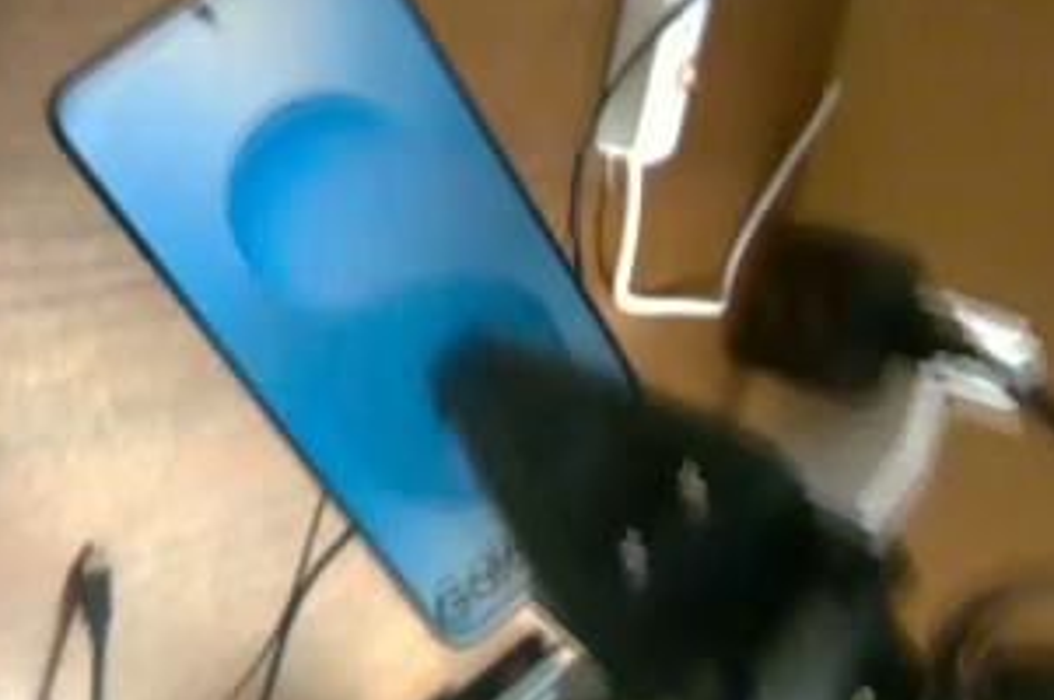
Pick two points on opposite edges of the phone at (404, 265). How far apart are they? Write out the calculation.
True size ≈ 7.3 cm
Edge pixels: (243, 379), (521, 183)
Size in the image = √((521 − 243)² + (379 − 183)²) = 340 px
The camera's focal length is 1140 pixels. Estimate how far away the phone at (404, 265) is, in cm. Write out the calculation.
Depth = focal length × true size / size in the image = 1140 × 7.3 / 340 = 24.5 cm
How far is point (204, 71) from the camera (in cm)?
21.7
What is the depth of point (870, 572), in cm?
24.7
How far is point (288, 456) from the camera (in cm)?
47.1
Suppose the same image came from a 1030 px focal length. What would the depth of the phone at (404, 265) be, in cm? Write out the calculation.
Depth = focal length × true size / size in the image = 1030 × 7.3 / 340 = 22.1 cm
